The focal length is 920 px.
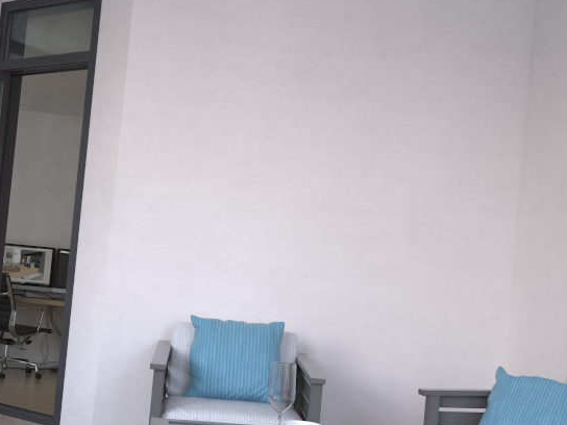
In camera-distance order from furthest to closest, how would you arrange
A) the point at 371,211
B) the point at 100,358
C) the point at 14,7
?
1. the point at 14,7
2. the point at 371,211
3. the point at 100,358

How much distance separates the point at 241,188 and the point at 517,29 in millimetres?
1854

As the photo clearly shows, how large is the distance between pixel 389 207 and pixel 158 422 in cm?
238

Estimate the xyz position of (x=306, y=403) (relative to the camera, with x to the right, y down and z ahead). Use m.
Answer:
(0.12, 0.95, 4.57)

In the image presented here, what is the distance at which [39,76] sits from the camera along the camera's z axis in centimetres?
786

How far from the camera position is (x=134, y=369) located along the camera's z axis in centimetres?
493

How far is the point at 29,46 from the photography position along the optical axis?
556 centimetres

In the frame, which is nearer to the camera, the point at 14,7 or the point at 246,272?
the point at 246,272

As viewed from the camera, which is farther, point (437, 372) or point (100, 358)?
point (437, 372)

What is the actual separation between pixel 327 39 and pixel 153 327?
73.9 inches

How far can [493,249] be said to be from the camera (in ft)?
17.5

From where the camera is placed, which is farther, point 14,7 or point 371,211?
point 14,7

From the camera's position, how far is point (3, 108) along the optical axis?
556cm

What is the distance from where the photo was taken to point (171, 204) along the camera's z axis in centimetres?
502

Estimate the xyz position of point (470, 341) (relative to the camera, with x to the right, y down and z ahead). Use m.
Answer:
(1.06, 0.73, 5.28)

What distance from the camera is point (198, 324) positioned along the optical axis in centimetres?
466

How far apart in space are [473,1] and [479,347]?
197 centimetres

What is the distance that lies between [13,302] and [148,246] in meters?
4.01

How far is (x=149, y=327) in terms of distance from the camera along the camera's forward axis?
16.3 ft

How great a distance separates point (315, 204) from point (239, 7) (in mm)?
1170

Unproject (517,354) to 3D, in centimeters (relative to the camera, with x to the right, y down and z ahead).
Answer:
(129, 79, 518)

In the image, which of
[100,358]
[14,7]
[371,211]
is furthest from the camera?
[14,7]

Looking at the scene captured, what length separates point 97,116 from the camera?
5115 millimetres
